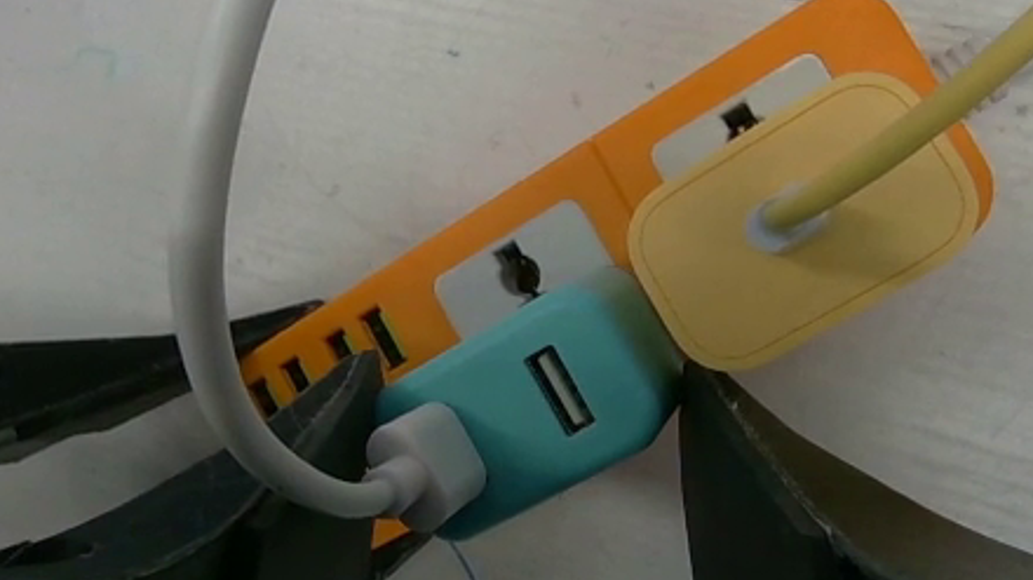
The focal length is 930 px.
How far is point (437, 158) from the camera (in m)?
0.210
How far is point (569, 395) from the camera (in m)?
0.134
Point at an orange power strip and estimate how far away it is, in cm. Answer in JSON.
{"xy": [423, 301], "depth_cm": 17.9}
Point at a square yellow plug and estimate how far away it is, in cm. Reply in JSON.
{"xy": [738, 304], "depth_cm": 13.5}
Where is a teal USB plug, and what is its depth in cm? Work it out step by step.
Pixel: (564, 386)
Edges: (497, 326), (578, 482)
Apparent size = sqrt((578 - 497)^2 + (482 - 326)^2) = 176 px
True size ≈ 2.6 cm
Depth = focal length * true size / apparent size = 930 * 2.6 / 176 = 13.7 cm
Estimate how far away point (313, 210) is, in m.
0.220
